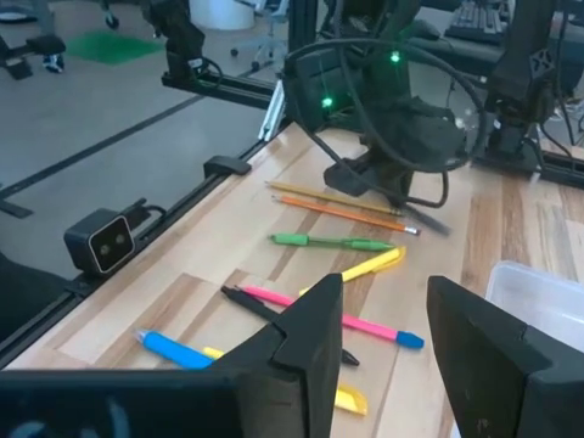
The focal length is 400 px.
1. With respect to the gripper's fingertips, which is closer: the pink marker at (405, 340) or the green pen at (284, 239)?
pink marker
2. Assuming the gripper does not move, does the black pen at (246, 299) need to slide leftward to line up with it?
Nope
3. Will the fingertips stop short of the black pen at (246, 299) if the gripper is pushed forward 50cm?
Nope
